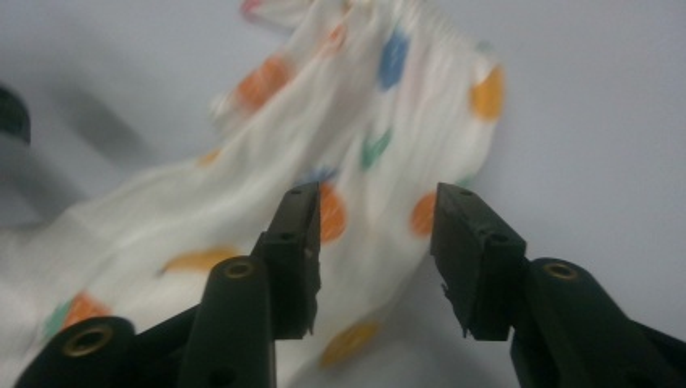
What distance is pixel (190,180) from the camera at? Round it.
Its depth is about 0.15 metres.
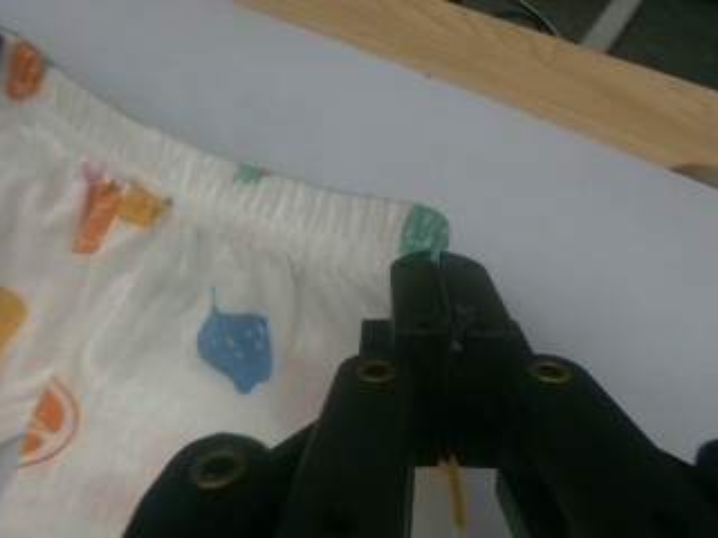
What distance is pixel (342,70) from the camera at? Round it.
Its depth is about 0.25 metres.
